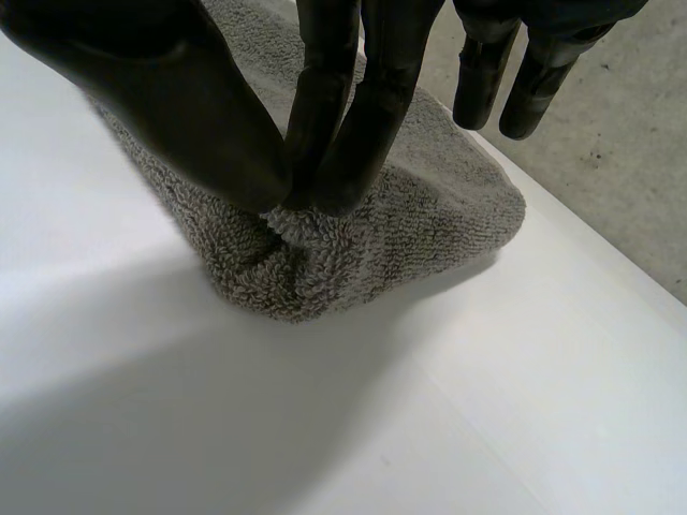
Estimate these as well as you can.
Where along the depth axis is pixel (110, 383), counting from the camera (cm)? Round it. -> About 17 centimetres
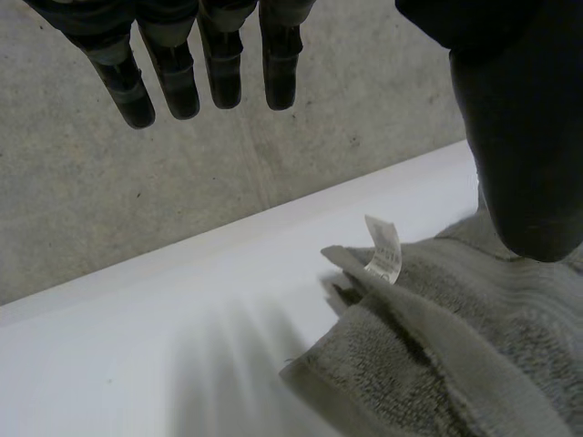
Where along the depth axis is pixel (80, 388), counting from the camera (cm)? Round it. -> About 27 centimetres
